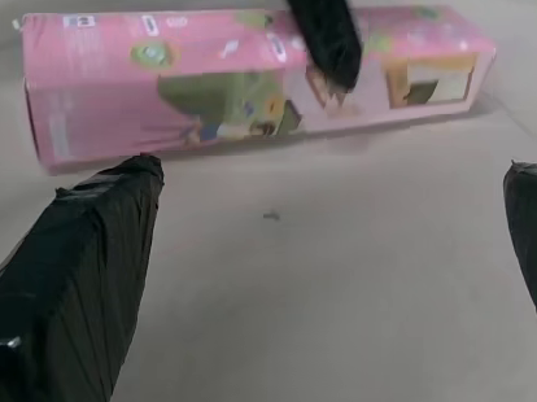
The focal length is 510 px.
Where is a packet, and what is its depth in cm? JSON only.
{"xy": [131, 83], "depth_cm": 22.7}
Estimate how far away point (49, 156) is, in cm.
23.6
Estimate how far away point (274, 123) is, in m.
0.276
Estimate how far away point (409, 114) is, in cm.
31.5
